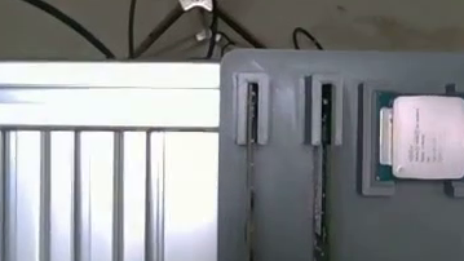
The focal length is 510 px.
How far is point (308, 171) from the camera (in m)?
0.268
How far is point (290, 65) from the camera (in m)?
0.267
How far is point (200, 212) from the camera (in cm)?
27.7
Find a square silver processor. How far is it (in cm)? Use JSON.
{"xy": [428, 131], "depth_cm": 25.5}
